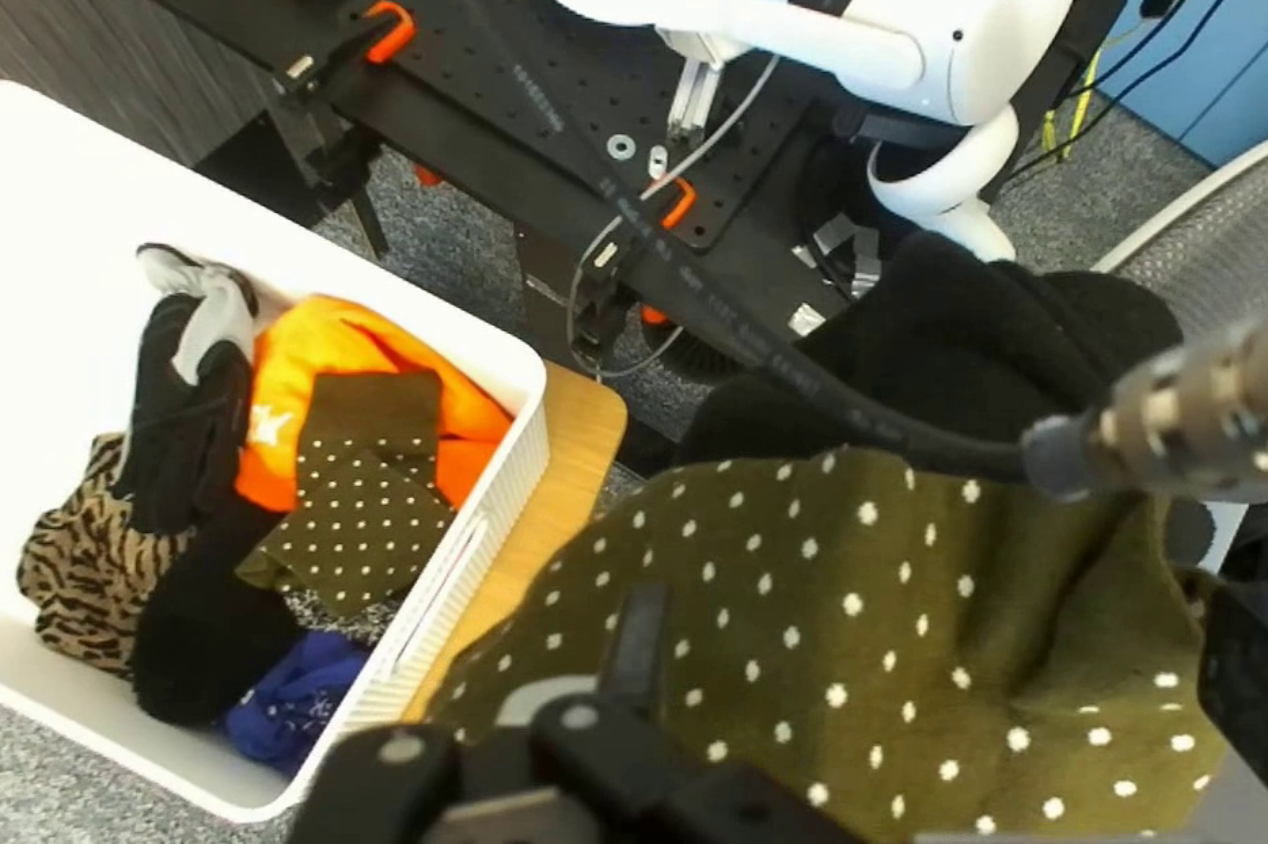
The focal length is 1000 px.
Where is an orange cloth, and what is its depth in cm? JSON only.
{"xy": [331, 326], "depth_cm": 65.8}
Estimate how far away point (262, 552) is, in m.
0.595
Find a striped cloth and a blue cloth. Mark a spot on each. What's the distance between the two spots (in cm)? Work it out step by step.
Striped cloth: at (86, 558), depth ≈ 63.1 cm
Blue cloth: at (297, 698), depth ≈ 60.0 cm
Gap across the image ≈ 16.9 cm
Depth gap = 63.1 − 60.0 = 3.1 cm
Distance = √(gap across the image² + depth gap²) = √(16.9² + 3.1²) = 17.2 cm
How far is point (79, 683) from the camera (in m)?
0.592
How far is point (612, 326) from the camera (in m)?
0.726
